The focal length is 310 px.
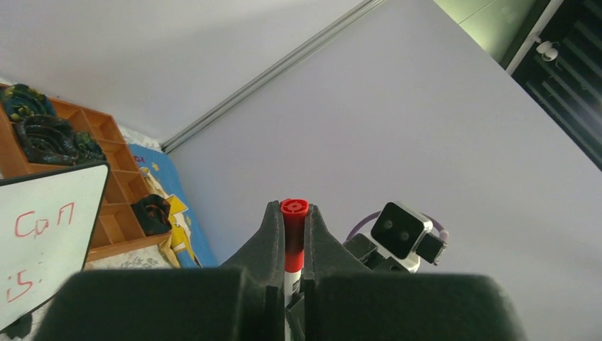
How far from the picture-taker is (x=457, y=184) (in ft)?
2.488

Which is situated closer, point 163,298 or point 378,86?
point 163,298

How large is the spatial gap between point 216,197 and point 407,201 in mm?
568

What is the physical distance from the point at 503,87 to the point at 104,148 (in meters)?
0.992

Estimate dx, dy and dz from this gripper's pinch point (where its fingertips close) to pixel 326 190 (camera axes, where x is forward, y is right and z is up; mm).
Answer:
(712, 71, -27)

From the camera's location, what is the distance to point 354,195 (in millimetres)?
835

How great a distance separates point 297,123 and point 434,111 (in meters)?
0.386

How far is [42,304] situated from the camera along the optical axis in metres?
0.418

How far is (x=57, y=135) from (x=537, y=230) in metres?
1.016

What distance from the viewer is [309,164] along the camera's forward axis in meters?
0.891

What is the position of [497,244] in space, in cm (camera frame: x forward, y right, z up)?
(70.5, 45.6, -16.3)

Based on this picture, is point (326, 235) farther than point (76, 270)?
No

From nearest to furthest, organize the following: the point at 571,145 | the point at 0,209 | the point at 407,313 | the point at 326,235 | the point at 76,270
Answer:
the point at 407,313 → the point at 326,235 → the point at 0,209 → the point at 76,270 → the point at 571,145

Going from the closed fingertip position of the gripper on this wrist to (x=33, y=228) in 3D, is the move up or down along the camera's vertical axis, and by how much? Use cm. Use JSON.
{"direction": "down", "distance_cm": 4.4}

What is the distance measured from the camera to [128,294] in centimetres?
3.2

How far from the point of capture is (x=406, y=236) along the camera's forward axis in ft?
0.887

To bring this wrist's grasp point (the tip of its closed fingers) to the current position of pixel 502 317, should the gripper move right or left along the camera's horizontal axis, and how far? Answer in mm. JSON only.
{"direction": "right", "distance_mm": 22}

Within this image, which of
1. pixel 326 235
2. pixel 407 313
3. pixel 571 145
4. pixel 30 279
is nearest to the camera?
pixel 407 313

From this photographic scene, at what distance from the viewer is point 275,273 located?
2.85 inches

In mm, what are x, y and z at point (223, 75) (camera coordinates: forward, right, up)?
(898, -234, 290)

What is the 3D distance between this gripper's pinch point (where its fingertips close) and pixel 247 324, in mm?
111

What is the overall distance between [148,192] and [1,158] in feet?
0.884

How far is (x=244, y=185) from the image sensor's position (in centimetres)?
93.7

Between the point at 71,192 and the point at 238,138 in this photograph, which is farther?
the point at 238,138

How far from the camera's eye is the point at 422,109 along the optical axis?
2.693ft

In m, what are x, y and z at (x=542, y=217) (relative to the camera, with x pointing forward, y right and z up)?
(0.687, 0.547, -0.100)

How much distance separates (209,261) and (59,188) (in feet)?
1.724
